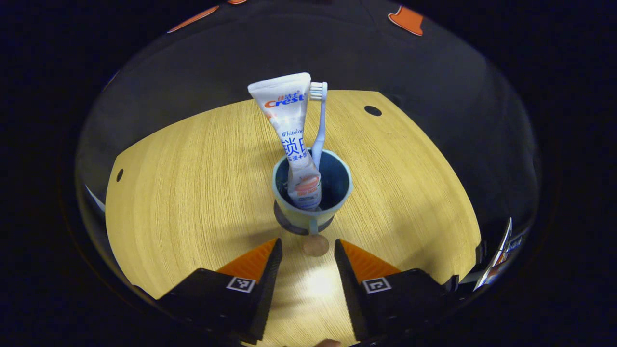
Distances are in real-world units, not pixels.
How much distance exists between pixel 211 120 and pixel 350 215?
16.44 inches

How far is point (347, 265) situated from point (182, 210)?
29.2 cm

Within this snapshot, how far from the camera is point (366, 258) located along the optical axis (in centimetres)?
9.7

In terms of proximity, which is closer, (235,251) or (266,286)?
(266,286)

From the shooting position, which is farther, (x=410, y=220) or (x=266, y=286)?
(x=410, y=220)

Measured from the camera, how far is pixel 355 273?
0.08 metres

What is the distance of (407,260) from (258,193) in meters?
0.31

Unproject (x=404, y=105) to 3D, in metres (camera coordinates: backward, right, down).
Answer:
(-0.491, 0.407, -0.343)

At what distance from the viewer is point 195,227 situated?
0.20 metres

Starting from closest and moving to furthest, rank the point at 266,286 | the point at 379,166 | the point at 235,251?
1. the point at 266,286
2. the point at 235,251
3. the point at 379,166

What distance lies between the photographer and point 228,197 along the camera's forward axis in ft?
0.79

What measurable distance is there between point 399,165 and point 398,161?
0.01 meters

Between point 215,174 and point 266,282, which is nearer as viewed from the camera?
point 266,282

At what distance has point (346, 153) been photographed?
308mm

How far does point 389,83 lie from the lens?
42.2 centimetres

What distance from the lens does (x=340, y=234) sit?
22.7cm

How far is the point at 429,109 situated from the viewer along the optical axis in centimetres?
43.9

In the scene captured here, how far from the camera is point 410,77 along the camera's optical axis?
1.167ft

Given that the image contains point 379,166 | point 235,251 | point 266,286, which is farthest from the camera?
point 379,166

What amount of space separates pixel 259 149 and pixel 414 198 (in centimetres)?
34.2

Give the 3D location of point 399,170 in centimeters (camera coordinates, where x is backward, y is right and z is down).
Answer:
(-29.6, 20.2, -1.8)

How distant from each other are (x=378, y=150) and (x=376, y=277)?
307mm

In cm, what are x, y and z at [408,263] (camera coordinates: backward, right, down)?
(-20.1, 19.0, 18.5)
